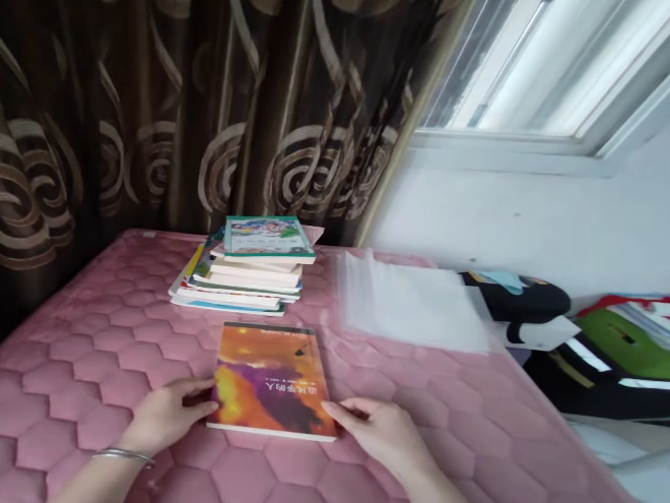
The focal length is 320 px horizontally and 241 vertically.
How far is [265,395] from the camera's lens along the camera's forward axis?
381 mm

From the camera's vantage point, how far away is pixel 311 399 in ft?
1.312

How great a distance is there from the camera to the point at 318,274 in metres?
0.757

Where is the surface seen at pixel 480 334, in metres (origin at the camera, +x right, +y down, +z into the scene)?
(0.224, 0.188, 0.643)

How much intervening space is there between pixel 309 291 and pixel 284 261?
0.185 m

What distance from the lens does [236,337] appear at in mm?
461

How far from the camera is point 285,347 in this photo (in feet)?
1.557

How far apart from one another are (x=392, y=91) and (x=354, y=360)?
0.652 m

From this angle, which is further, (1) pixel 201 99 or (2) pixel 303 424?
(1) pixel 201 99

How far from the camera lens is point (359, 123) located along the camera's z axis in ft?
2.326

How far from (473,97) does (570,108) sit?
398 mm

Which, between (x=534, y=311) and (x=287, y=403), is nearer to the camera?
(x=287, y=403)

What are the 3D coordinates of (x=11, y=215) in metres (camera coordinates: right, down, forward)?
(-0.442, -0.077, 0.336)

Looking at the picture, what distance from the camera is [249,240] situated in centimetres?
56.3

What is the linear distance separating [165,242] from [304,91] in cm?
51.0

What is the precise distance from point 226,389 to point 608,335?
1.459 m

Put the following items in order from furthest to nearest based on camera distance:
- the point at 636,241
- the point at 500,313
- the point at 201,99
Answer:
the point at 636,241 > the point at 500,313 > the point at 201,99

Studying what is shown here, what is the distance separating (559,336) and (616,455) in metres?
0.539

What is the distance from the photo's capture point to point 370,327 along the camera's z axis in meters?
0.590

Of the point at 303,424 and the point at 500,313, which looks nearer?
the point at 303,424

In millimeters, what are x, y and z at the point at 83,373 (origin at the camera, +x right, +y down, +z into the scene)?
(-336, 225, 338)

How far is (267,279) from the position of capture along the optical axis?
1.725ft

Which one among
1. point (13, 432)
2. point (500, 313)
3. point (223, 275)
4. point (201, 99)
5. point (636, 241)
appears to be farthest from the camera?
point (636, 241)
